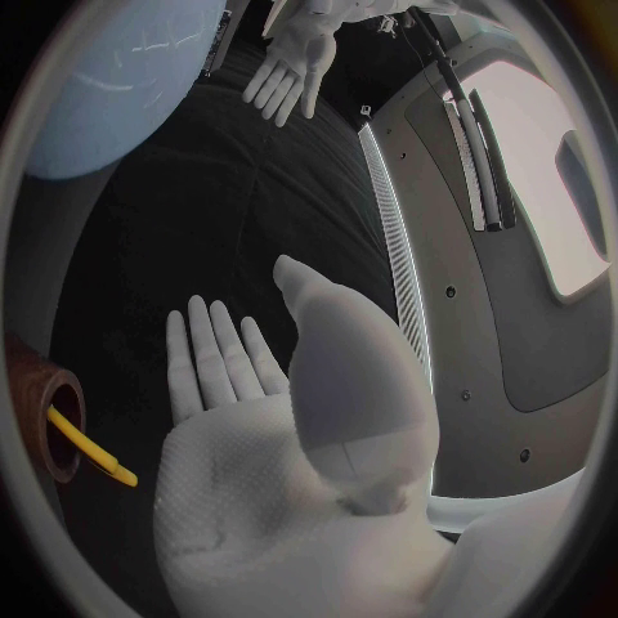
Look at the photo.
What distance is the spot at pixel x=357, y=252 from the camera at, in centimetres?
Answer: about 121.8 centimetres
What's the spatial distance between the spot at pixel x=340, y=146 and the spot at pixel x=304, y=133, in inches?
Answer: about 24.7 inches
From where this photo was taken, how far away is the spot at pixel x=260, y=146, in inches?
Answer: about 31.6 inches
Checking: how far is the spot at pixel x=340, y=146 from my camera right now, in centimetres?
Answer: about 155.9 centimetres
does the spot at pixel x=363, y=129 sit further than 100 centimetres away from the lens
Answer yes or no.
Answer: yes
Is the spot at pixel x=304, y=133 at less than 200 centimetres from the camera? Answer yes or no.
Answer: yes
